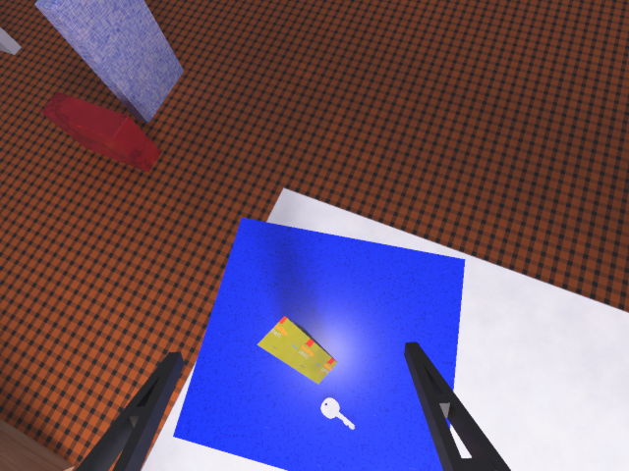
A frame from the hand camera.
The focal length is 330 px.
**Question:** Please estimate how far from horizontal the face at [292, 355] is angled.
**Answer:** 65 degrees

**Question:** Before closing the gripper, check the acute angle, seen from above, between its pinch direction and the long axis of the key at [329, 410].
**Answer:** 40 degrees

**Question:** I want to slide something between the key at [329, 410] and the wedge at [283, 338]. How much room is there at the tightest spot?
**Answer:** 2.3 centimetres

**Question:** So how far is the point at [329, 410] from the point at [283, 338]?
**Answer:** 18.4 centimetres

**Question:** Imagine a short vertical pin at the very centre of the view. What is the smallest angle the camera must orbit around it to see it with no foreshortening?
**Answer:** 70 degrees

